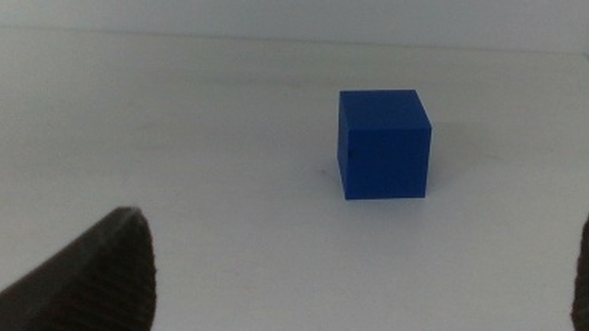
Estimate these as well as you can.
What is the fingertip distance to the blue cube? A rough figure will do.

29 cm.

